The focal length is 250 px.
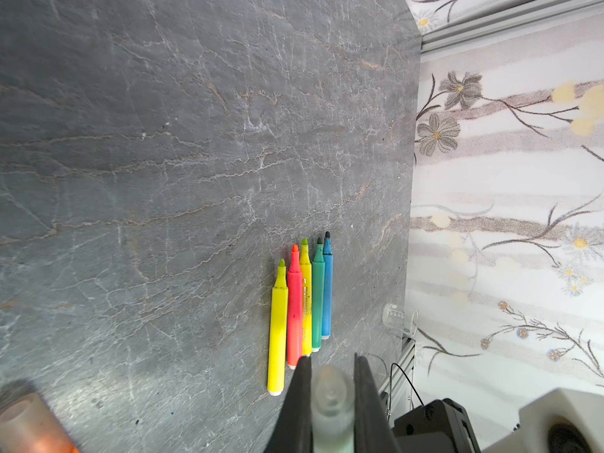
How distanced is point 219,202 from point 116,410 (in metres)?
0.132

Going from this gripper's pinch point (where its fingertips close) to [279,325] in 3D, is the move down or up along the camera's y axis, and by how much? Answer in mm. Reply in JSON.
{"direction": "down", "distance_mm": 36}

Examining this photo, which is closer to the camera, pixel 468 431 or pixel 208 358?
pixel 468 431

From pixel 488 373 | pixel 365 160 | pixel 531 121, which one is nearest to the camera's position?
pixel 365 160

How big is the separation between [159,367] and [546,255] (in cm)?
67.7

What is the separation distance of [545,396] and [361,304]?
31.6 centimetres

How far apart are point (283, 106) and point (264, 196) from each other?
8.3 centimetres

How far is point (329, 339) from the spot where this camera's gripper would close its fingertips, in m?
0.261

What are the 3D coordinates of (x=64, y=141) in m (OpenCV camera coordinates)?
(-0.113, -0.039, 0.138)

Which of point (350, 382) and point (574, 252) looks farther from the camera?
point (574, 252)

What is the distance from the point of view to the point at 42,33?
130 millimetres

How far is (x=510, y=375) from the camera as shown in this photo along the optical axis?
0.529m

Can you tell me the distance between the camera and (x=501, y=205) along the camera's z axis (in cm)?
52.2

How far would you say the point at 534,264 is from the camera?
1.601ft

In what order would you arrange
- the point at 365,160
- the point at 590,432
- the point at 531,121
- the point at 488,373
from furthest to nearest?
the point at 488,373 > the point at 531,121 > the point at 365,160 > the point at 590,432

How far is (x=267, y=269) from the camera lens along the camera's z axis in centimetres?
24.3

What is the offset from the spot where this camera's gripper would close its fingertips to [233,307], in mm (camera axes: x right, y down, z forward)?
(-66, 12, 124)

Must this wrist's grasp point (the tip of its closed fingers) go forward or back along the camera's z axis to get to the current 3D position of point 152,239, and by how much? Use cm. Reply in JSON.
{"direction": "forward", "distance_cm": 7.6}

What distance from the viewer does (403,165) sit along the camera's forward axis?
50.4cm

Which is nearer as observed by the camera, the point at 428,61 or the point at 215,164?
the point at 215,164

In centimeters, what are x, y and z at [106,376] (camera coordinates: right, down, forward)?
(-10.9, 7.9, 15.9)

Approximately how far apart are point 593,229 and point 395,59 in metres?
0.493

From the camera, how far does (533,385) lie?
50.1 cm

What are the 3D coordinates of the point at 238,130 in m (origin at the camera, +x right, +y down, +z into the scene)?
(-0.049, -0.071, 0.208)

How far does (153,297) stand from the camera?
0.570 feet

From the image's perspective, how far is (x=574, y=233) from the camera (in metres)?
0.444

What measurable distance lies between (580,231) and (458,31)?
48.3 centimetres
